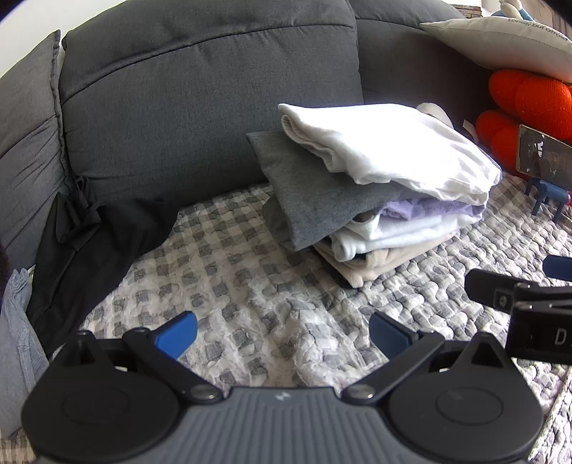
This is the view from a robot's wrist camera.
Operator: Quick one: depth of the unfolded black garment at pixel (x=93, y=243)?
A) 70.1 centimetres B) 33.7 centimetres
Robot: B
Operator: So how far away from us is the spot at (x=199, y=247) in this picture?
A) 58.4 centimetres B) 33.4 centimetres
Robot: B
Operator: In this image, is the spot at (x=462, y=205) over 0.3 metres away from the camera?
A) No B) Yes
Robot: A
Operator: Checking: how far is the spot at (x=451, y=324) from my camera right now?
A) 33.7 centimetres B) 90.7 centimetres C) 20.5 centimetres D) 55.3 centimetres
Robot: C
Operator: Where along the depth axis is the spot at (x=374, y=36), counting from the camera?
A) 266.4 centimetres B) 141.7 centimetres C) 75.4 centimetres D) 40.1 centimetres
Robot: D
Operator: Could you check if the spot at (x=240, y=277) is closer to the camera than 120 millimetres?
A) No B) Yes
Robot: A
